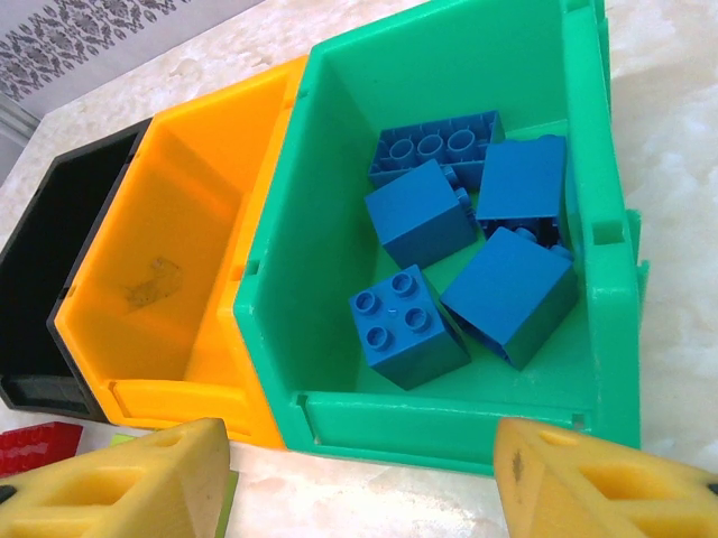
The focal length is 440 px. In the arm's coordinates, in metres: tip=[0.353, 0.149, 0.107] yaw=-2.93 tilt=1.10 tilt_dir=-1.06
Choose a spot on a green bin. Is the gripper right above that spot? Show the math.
Green bin: at (337, 202)
Where the gripper would land: (459, 477)
Error right in the picture ≈ -0.038 m
Error up in the picture ≈ 0.120 m
Picture right, in the arm's axes = (cos(yaw), sin(yaw)) = (cos(-2.93), sin(-2.93)) = (-0.978, -0.210)
Picture up, in the arm's axes = (-sin(yaw), cos(yaw)) = (0.210, -0.978)
Move = error right * picture right + error up * picture up = -0.038 * (-0.978, -0.210) + 0.120 * (0.210, -0.978) = (0.062, -0.109) m
Target = tip + move = (0.353, 0.149) + (0.062, -0.109) = (0.415, 0.040) m
Distance to move = sqrt(0.062^2 + (-0.109)^2) = 0.125 m
Lined up (within 0.02 m)? 0.125 >= 0.02, so no
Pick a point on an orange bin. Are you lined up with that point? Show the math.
Orange bin: at (191, 224)
Where the gripper would land: (459, 477)
Error right in the picture ≈ -0.155 m
Error up in the picture ≈ 0.158 m
Picture right, in the arm's axes = (cos(yaw), sin(yaw)) = (cos(-2.93), sin(-2.93)) = (-0.978, -0.210)
Picture up, in the arm's axes = (-sin(yaw), cos(yaw)) = (0.210, -0.978)
Move = error right * picture right + error up * picture up = -0.155 * (-0.978, -0.210) + 0.158 * (0.210, -0.978) = (0.185, -0.122) m
Target = tip + move = (0.353, 0.149) + (0.185, -0.122) = (0.538, 0.027) m
Distance to move = sqrt(0.185^2 + (-0.122)^2) = 0.222 m
Lined up (within 0.02 m)? 0.222 >= 0.02, so no
